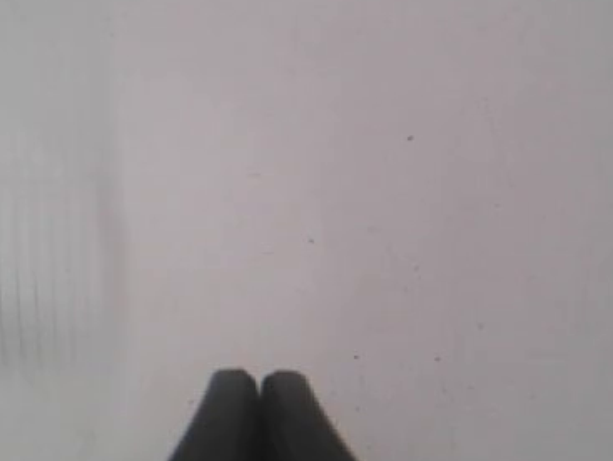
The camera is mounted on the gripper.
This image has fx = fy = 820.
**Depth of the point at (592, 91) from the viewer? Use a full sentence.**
Measured from the camera, the point at (592, 91) is 0.268 m away.

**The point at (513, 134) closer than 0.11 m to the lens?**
no

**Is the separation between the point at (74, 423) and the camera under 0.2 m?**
no

